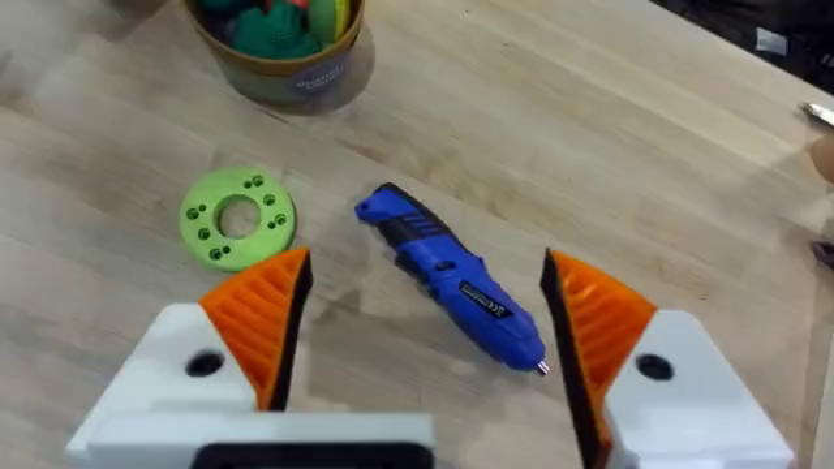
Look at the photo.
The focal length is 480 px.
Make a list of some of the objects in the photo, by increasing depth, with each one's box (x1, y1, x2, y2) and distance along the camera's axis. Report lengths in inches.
- teal toy: [232, 1, 322, 60]; 15.1 in
- brown bucket: [181, 0, 365, 104]; 15.1 in
- blue electric screwdriver: [356, 182, 549, 375]; 15.6 in
- green plastic ring: [180, 168, 296, 271]; 15.7 in

